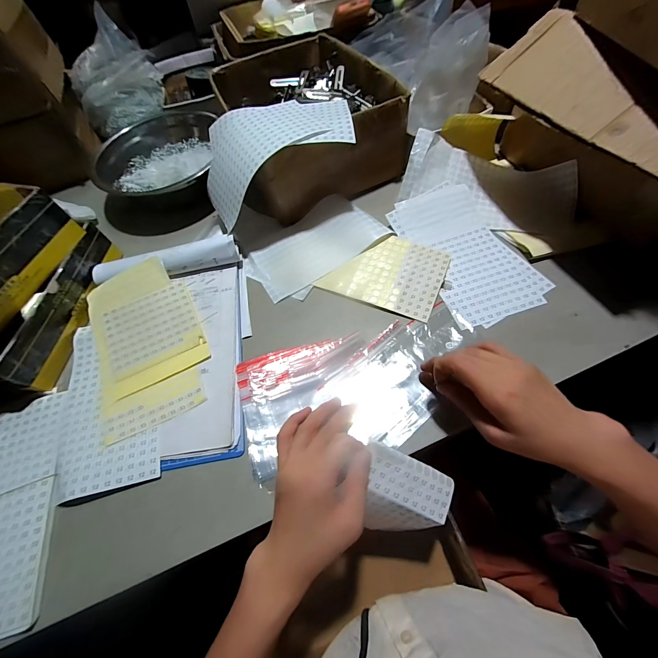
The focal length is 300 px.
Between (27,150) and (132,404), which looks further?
(27,150)

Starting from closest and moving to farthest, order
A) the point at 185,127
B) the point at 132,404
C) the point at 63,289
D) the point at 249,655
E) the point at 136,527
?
the point at 249,655 → the point at 136,527 → the point at 132,404 → the point at 63,289 → the point at 185,127

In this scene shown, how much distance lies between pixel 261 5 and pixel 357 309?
29.40 inches

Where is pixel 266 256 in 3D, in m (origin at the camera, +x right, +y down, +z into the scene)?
(-0.100, -0.117, 0.476)

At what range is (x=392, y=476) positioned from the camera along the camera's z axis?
311 mm

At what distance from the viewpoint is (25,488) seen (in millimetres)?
330

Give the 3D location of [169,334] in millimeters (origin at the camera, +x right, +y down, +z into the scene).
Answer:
(-220, 7, 409)

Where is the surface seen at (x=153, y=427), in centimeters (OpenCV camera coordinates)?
(-21.0, 11.8, 35.5)

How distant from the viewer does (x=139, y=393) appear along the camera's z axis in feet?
1.229

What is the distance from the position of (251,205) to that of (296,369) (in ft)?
1.077

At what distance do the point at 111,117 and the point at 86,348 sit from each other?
529mm

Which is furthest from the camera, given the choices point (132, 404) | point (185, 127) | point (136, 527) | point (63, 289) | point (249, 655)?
point (185, 127)

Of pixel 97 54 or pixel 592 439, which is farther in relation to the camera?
pixel 97 54

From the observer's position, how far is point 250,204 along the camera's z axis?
52.4 centimetres

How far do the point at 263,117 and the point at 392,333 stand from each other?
1.210 feet

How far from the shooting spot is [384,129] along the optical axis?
0.456 metres

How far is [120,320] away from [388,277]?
382mm

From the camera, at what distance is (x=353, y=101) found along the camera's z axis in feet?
1.694

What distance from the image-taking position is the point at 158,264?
0.441m

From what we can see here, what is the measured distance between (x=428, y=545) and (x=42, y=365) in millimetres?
565

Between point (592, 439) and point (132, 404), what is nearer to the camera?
point (592, 439)

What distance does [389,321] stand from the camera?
1.320 feet

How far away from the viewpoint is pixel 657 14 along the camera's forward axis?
0.275 m
